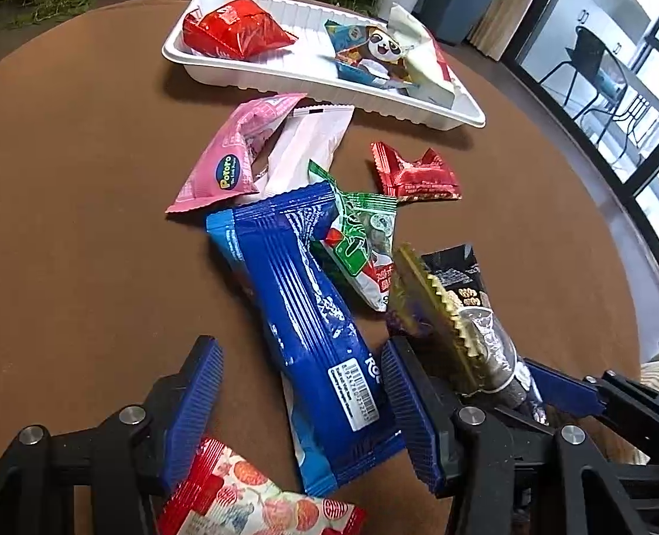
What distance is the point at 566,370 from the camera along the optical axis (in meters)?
0.193

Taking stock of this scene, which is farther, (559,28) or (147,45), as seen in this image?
(559,28)

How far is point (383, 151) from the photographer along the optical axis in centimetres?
22.2

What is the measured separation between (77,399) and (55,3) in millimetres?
1908

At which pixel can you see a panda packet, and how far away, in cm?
(374,48), 25.3 cm

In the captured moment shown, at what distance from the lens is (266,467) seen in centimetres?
11.8

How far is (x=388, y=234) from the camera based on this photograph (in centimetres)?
17.0

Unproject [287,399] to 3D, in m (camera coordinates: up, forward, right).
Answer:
(-0.051, 0.132, -0.015)

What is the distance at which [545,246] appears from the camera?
256 mm

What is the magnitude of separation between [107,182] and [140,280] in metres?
0.065

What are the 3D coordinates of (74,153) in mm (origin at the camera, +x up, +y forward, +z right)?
(66, 162, -146)

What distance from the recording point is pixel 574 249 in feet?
0.904

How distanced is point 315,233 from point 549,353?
0.558 feet

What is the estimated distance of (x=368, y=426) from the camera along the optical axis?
0.118 meters

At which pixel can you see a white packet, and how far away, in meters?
(307, 141), 0.200 meters

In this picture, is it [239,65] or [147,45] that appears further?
[147,45]

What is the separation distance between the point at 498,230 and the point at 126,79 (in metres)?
0.297

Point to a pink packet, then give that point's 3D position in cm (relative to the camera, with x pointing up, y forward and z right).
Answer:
(225, 159), at (5.3, 16.6, -5.1)

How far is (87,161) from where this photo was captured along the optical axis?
0.532ft

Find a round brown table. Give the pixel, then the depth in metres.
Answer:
(37, 241), 0.130 metres

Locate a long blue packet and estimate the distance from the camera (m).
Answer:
(307, 340), 0.123 m

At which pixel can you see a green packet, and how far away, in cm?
[362, 235], 16.0 cm

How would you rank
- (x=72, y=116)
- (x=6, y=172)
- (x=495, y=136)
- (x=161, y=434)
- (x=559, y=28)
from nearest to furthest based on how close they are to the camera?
(x=161, y=434), (x=6, y=172), (x=72, y=116), (x=495, y=136), (x=559, y=28)
